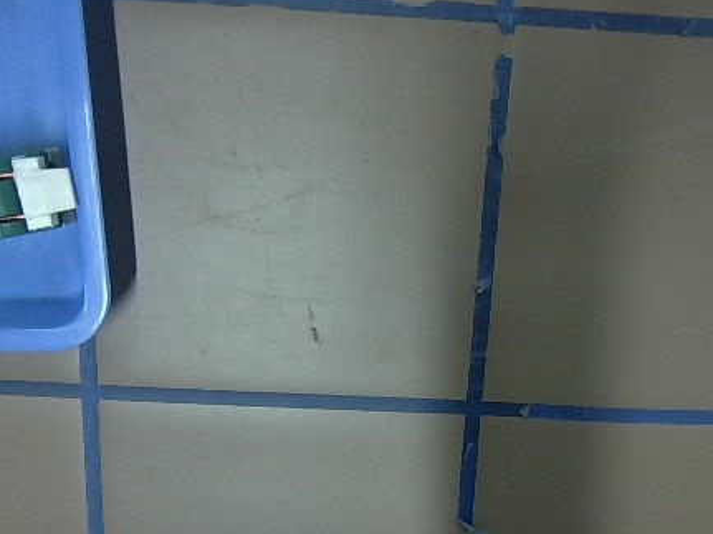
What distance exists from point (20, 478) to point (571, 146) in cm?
40.5

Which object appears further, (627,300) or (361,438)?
(361,438)

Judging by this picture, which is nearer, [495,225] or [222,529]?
[495,225]

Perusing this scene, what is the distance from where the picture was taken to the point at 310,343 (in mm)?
480

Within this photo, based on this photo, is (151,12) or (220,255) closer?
(151,12)

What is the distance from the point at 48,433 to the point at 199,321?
0.124 meters

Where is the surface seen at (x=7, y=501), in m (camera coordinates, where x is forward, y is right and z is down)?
(0.515, -0.225, 0.153)

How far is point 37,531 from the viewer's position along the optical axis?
520 mm

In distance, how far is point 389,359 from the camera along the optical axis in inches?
18.87

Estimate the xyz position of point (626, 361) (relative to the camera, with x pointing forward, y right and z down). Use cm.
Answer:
(47.1, 17.0, 6.0)

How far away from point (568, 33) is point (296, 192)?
0.180 meters

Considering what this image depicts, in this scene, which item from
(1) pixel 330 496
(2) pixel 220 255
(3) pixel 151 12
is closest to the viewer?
(3) pixel 151 12

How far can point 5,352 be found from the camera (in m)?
0.490

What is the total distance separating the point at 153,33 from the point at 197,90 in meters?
0.038

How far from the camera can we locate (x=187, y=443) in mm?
499

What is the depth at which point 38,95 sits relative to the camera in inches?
17.76

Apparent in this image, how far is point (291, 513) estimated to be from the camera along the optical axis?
50.8 cm

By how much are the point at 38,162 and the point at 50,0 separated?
0.298ft

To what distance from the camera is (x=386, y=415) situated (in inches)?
19.23

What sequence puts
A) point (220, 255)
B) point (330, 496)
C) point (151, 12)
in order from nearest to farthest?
point (151, 12) < point (220, 255) < point (330, 496)

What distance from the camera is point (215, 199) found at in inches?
18.17

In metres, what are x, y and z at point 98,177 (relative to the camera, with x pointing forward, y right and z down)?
(0.431, -0.139, -0.048)

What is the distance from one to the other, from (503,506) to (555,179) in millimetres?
219
